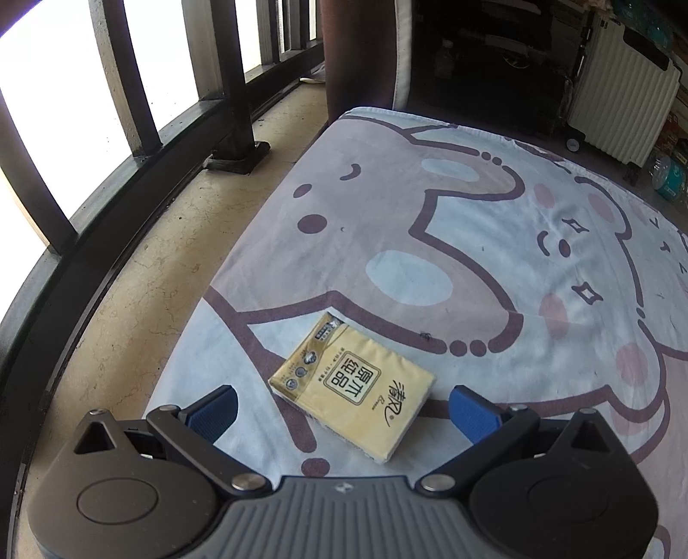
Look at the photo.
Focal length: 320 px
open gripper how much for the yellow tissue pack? 7.3 cm
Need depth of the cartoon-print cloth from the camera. 23.1 cm
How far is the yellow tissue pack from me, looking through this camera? 16.1 cm
